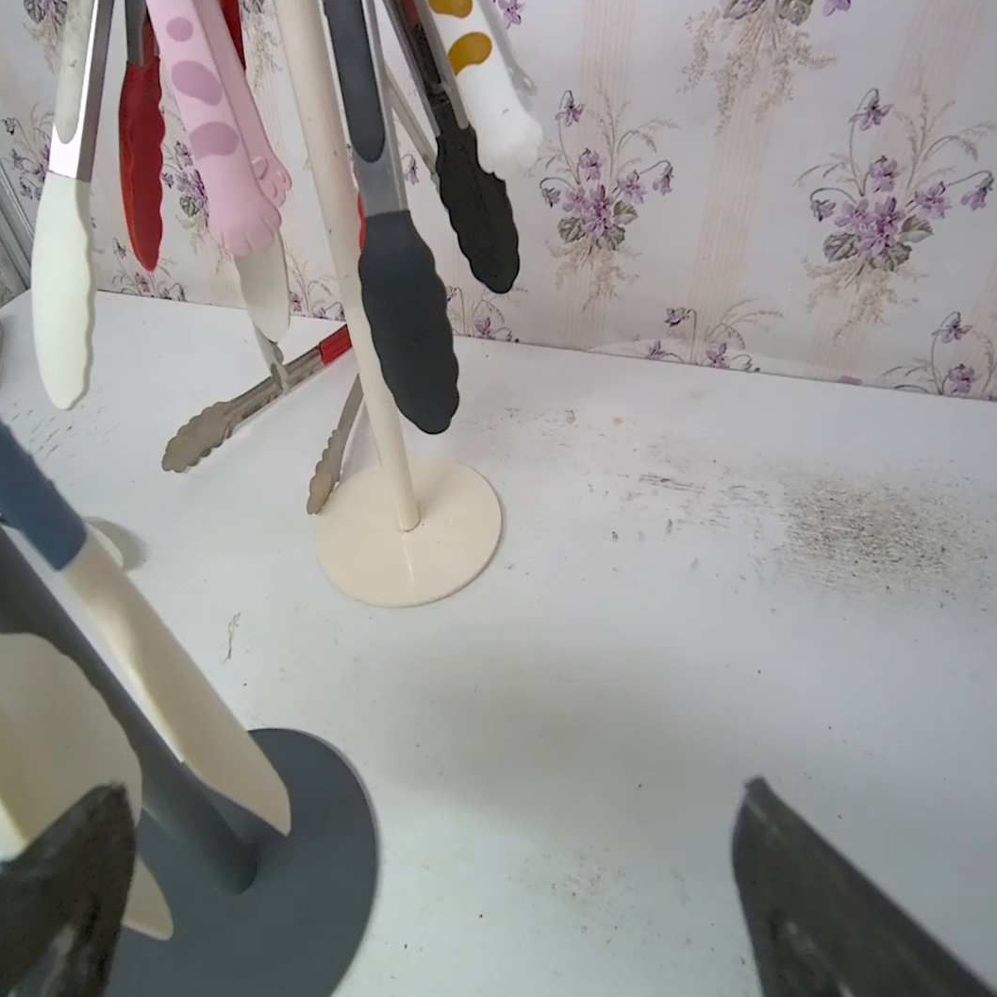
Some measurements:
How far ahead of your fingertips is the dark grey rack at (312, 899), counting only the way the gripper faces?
124 mm forward.
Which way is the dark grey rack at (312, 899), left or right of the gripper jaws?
Should be left.
